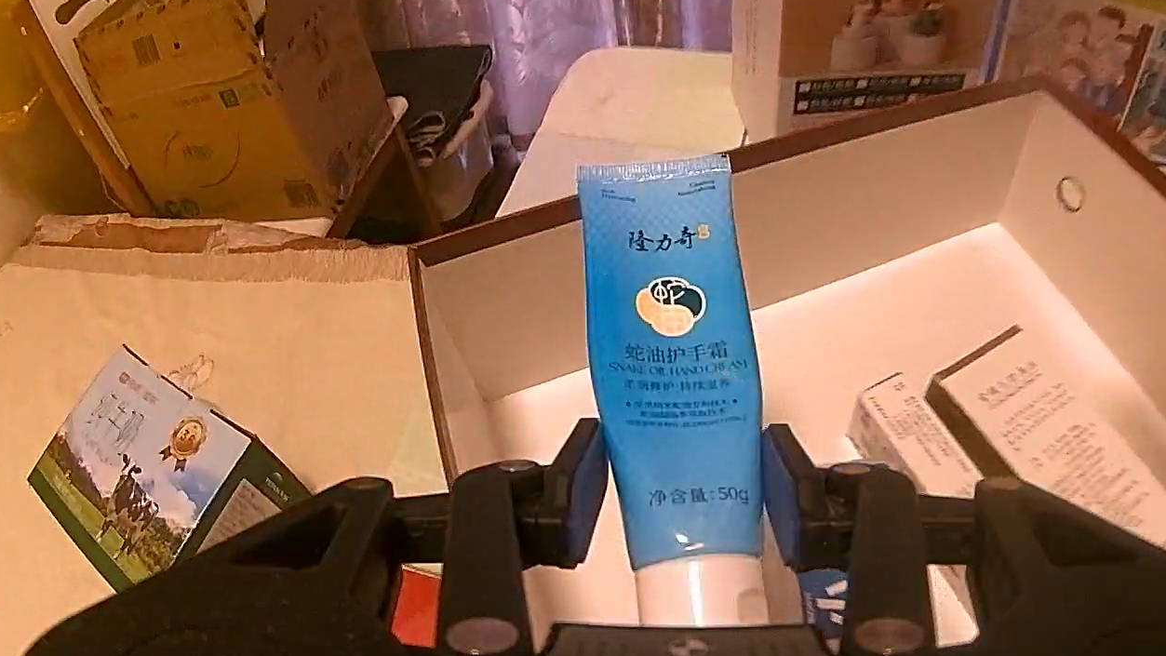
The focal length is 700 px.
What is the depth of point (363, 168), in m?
1.036
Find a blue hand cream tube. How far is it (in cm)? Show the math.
Position in the image: (670, 343)
Endpoints: (597, 404), (760, 383)
Size in pixels = sqrt((760 - 597)^2 + (404 - 383)^2) = 164 px
Physical size: about 3.7 cm
Distance = focal length * physical size / size in pixels = 700 * 3.7 / 164 = 15.8 cm
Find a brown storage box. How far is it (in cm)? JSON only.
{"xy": [236, 125], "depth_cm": 81.7}
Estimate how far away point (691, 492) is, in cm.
14.4
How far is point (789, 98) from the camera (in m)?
0.388
